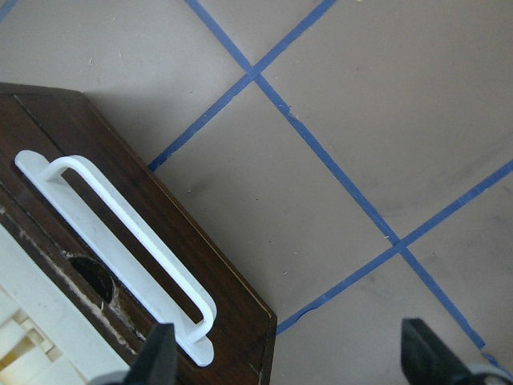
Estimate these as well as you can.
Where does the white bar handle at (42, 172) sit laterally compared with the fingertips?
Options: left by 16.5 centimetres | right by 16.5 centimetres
left by 16.5 centimetres
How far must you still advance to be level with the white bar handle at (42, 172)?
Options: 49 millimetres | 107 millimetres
107 millimetres
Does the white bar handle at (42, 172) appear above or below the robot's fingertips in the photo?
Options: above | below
above
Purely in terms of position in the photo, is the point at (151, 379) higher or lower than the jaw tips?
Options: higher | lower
lower
